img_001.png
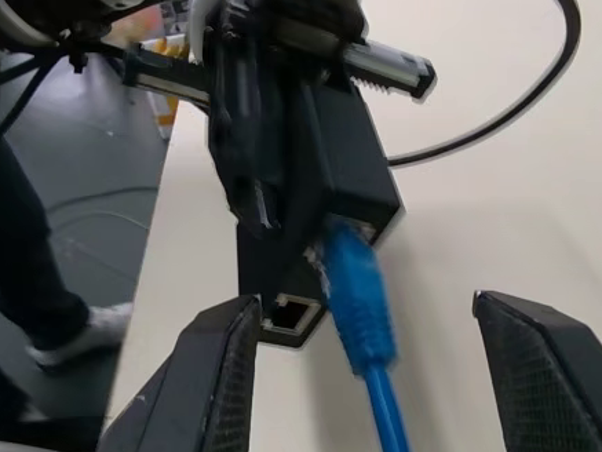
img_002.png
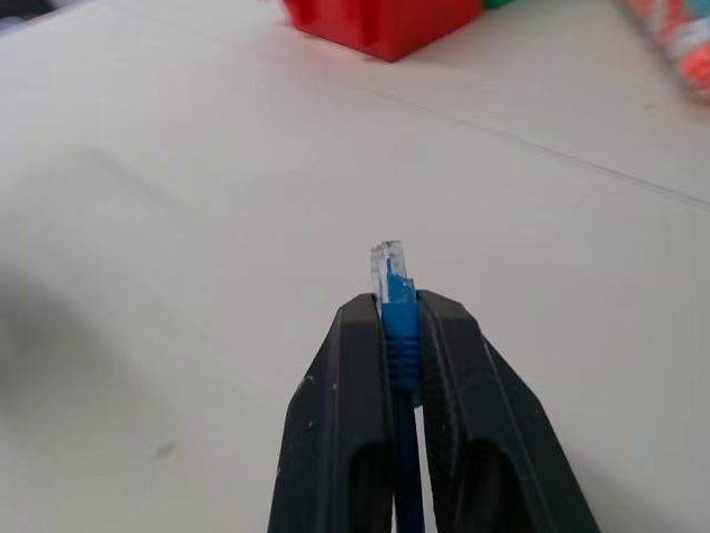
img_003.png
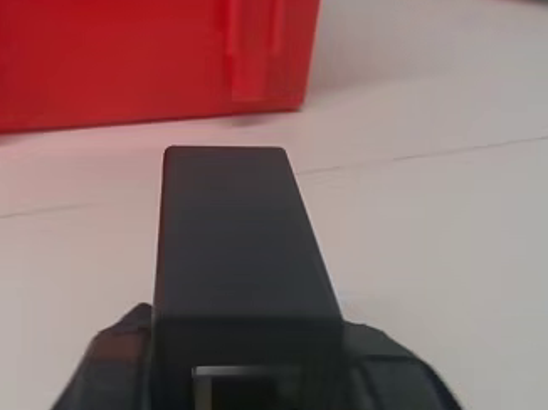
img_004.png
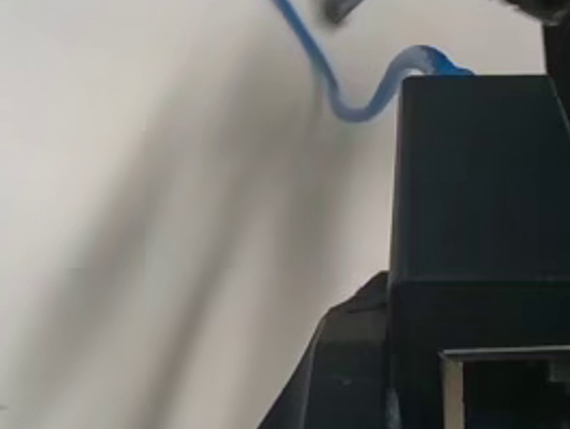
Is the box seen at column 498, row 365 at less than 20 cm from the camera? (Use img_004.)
Yes
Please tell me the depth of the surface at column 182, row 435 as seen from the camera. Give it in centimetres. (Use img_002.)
15.6 cm, roughly.
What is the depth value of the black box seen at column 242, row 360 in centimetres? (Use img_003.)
7.0 cm or so.
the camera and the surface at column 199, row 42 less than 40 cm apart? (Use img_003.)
Yes
